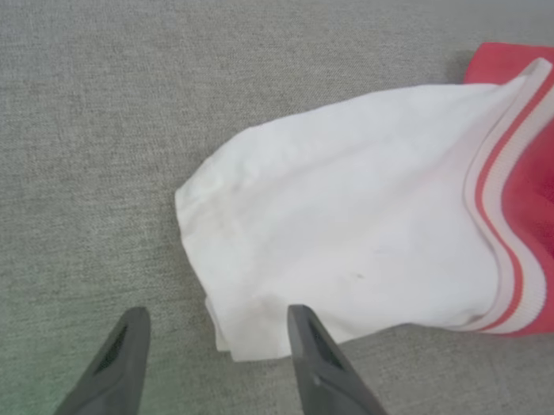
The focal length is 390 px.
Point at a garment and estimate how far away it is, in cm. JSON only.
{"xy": [502, 203], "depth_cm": 13.9}
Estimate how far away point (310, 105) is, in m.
0.18
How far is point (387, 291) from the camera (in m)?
0.12
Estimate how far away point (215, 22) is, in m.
0.20
